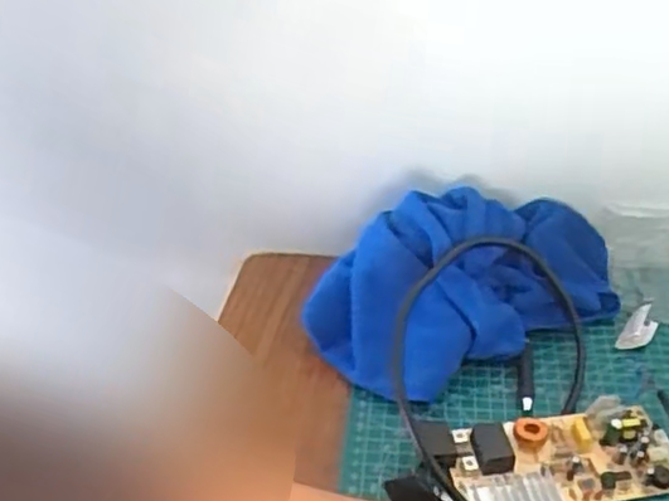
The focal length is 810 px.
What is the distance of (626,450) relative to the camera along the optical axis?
1.617ft

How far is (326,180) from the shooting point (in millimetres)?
696

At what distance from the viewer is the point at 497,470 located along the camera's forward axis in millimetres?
476

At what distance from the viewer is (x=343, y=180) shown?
27.40 inches

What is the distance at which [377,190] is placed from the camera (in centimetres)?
70.3

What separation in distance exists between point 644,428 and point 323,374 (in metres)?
0.225

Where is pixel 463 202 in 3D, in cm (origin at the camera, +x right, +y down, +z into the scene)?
(9.6, -3.5, 59.8)

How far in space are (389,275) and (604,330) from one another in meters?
0.174

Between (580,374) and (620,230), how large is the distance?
0.454ft

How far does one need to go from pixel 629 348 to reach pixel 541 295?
7.7 cm

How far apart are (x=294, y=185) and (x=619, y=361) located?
30.5 cm

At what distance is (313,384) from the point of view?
0.575 metres

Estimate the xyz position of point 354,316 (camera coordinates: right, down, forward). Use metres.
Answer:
(0.015, 0.048, 0.589)

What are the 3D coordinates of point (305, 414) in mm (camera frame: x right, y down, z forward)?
(-19, 113, 560)

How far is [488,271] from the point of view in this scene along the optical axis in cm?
58.6

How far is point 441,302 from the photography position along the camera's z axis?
22.30 inches

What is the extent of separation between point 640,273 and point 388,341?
22.3 cm

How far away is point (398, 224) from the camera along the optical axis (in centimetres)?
57.3
